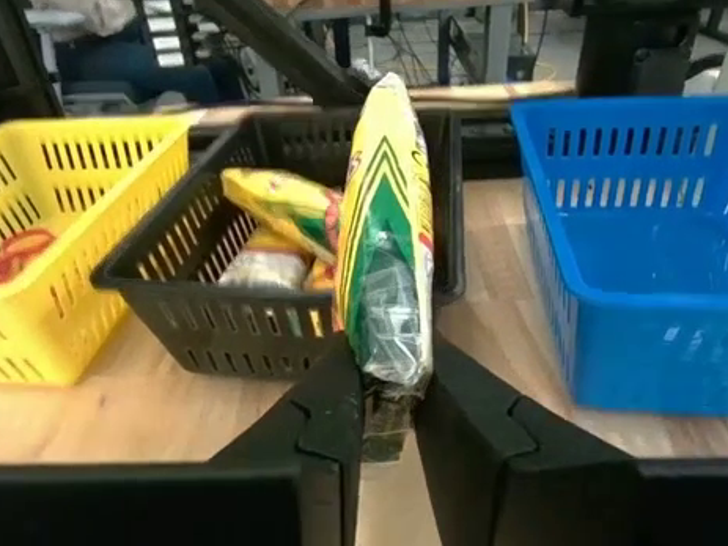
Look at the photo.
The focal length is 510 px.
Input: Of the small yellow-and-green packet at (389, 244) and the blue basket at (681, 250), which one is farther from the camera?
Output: blue basket
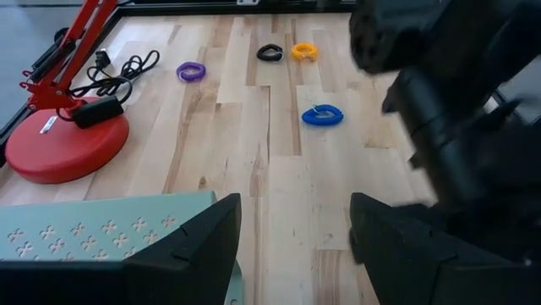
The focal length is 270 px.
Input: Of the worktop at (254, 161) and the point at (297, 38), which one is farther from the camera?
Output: point at (297, 38)
